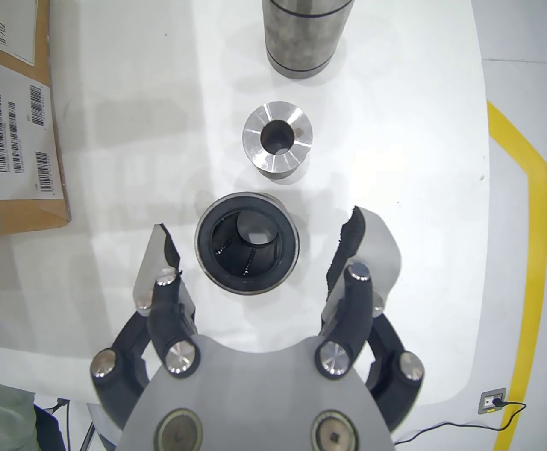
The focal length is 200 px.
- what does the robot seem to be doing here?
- it looks like the open gripper is lining up to grab one of the metal parts on the white table.
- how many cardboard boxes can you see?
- just one
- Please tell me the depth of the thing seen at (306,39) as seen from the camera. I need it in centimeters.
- 10.8 cm
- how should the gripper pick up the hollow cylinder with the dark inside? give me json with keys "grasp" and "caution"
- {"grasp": "close both fingers evenly on opposite sides of the outer wall", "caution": "keep it upright and don't bump the metal ring next to it"}
